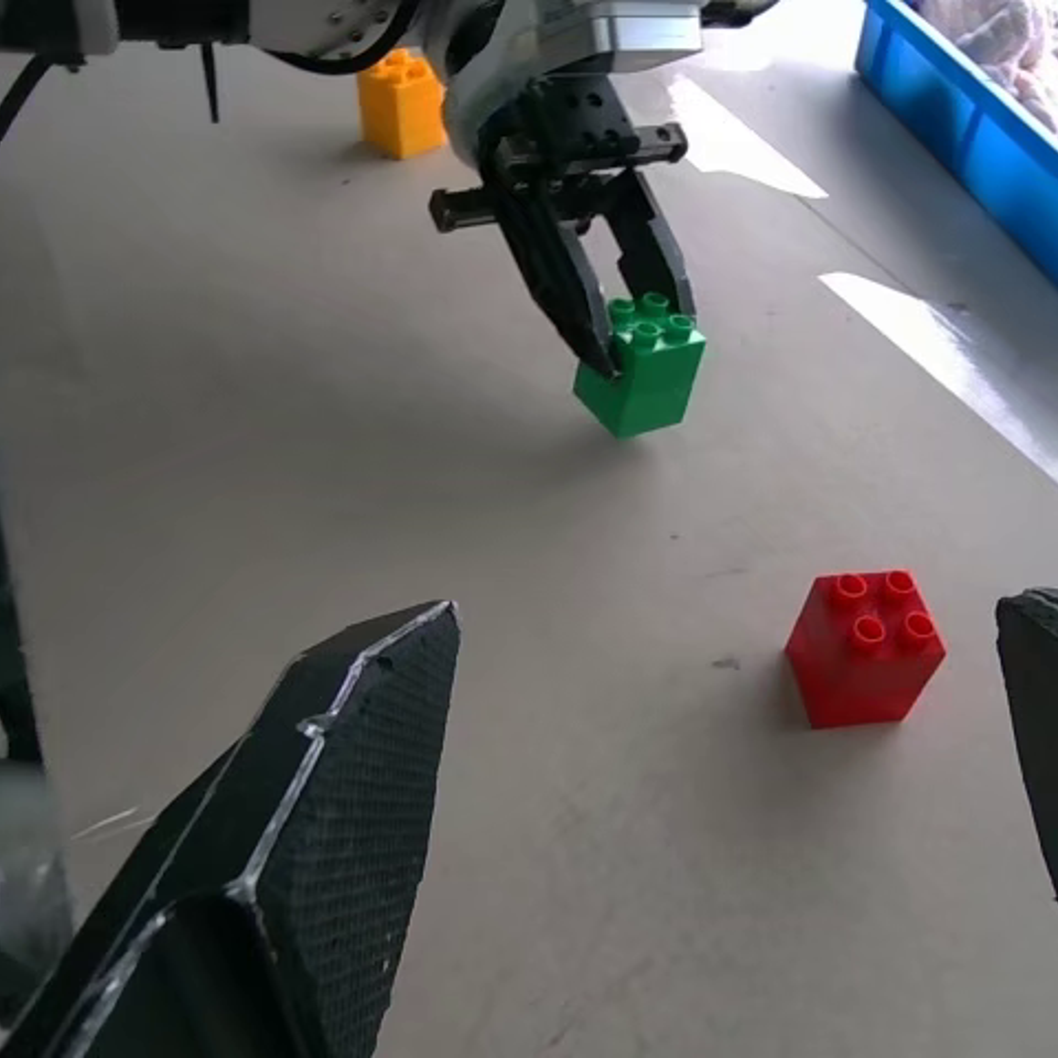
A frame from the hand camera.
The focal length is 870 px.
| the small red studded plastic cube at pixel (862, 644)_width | 5 centimeters |
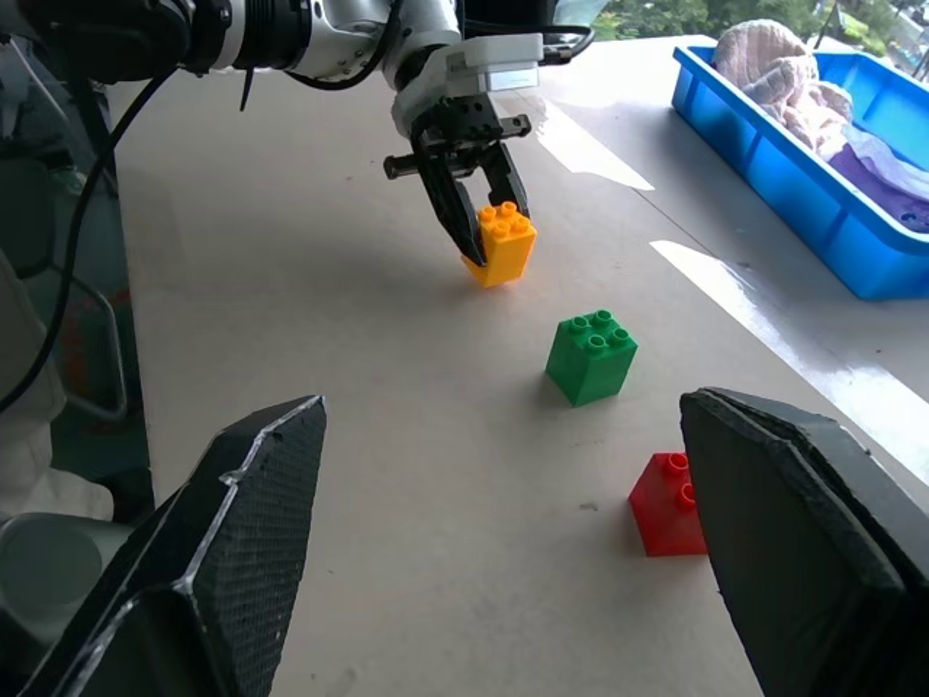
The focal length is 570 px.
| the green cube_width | 5 centimeters |
